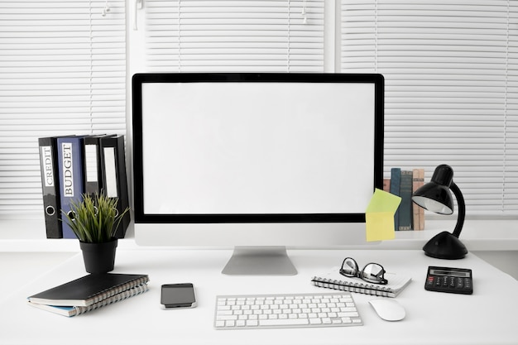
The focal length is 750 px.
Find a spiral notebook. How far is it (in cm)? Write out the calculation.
Pixel: (88, 289)
Edges: (29, 300), (148, 277)
Span in the image = √((148 - 29)² + (300 - 277)²) = 121 px
Real span ≈ 26.7 cm
Depth = focal length · real span / span in the image = 750 · 26.7 / 121 = 165.5 cm
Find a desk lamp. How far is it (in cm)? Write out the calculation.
Pixel: (443, 206)
Edges: (438, 166), (448, 258)
Span in the image = √((448 - 438)² + (258 - 166)²) = 93 px
Real span ≈ 23.7 cm
Depth = focal length · real span / span in the image = 750 · 23.7 / 93 = 191.1 cm
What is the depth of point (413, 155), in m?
2.337
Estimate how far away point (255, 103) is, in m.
1.839
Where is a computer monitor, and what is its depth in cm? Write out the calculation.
Pixel: (254, 162)
Edges: (135, 167), (381, 155)
Span in the image = √((381 - 135)² + (167 - 155)²) = 246 px
Real span ≈ 60.6 cm
Depth = focal length · real span / span in the image = 750 · 60.6 / 246 = 184.8 cm
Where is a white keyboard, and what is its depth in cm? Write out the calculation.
Pixel: (285, 311)
Edges: (214, 314), (355, 309)
Span in the image = √((355 - 214)² + (314 - 309)²) = 141 px
Real span ≈ 29.6 cm
Depth = focal length · real span / span in the image = 750 · 29.6 / 141 = 157.4 cm
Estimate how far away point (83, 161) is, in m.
2.097
